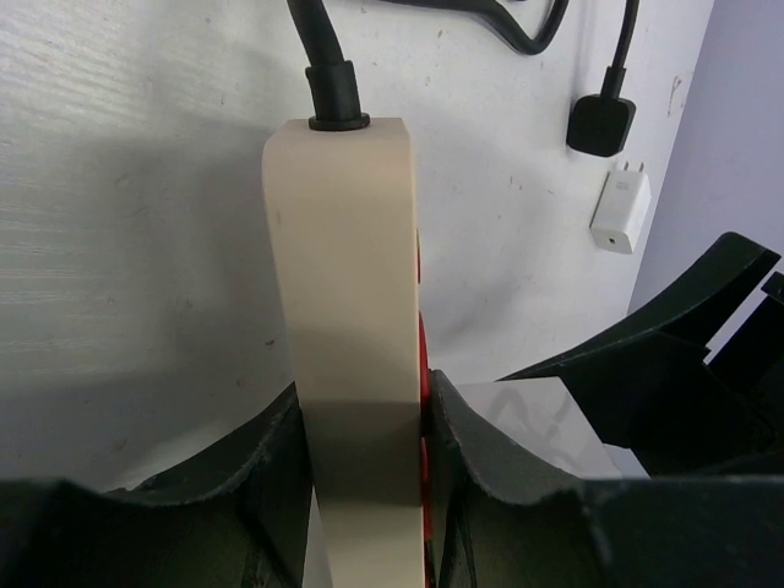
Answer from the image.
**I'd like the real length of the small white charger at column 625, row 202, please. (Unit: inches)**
2.7

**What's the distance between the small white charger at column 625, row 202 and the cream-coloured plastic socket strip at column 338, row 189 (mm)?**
371

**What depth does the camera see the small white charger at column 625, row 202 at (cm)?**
39.3

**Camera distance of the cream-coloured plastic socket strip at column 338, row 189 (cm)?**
8.5

